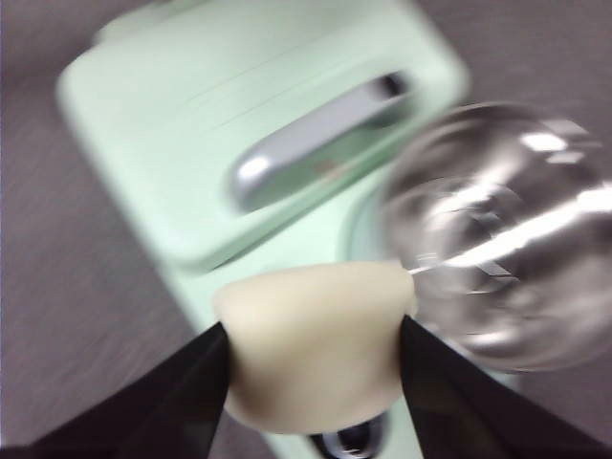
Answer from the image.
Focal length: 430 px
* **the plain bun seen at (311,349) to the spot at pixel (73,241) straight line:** 299 mm
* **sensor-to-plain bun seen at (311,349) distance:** 102 mm
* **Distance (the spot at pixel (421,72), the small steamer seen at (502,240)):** 141 mm
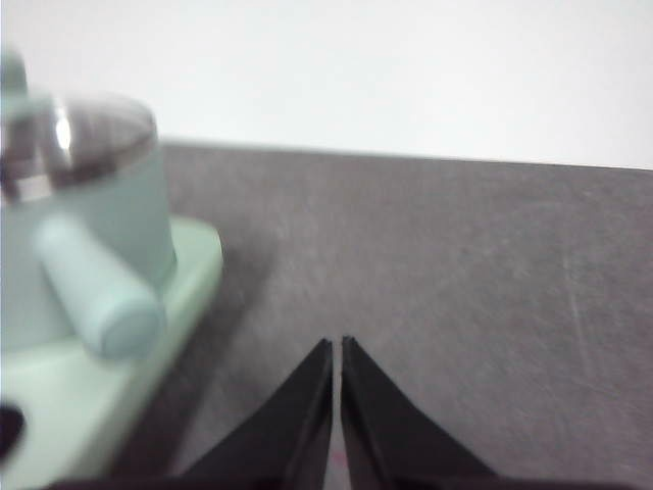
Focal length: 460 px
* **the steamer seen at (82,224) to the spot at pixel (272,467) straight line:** 202 mm
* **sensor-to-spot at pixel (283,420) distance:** 81 mm
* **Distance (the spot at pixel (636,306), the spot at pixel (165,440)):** 369 mm
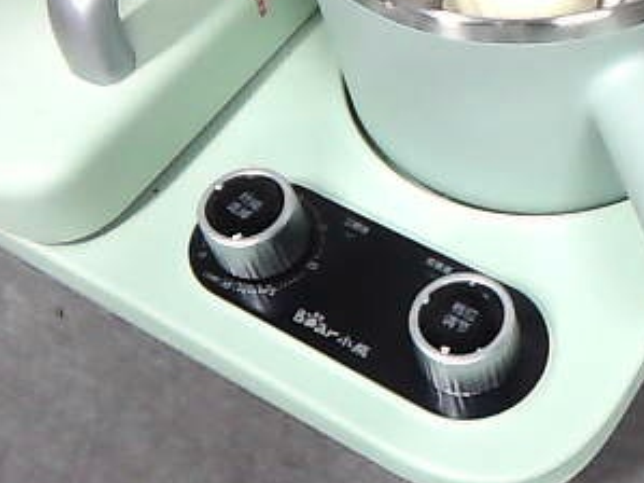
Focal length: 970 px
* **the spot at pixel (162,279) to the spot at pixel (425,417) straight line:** 108 mm
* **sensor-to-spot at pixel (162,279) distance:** 347 mm
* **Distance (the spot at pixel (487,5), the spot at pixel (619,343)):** 114 mm
